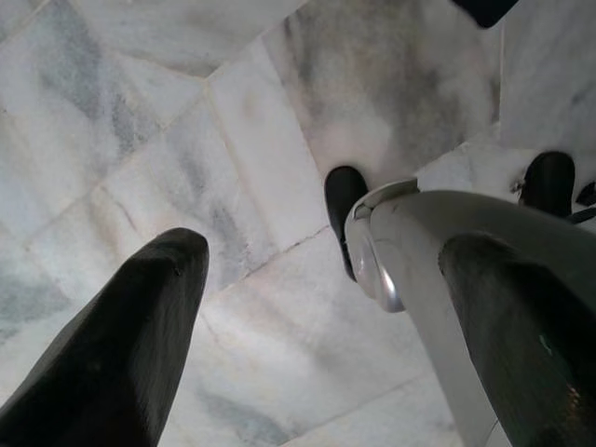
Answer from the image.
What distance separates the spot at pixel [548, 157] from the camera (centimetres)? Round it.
Depth: 60 centimetres.
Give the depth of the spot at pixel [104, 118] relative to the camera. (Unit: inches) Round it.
25 inches, roughly.
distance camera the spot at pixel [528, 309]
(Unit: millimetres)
That's 66 millimetres.
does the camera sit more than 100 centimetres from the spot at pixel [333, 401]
no
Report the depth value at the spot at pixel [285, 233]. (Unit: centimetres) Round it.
The spot at pixel [285, 233] sits about 65 centimetres away.
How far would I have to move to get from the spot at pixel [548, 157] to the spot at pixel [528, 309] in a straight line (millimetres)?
Around 648 millimetres, point to point.
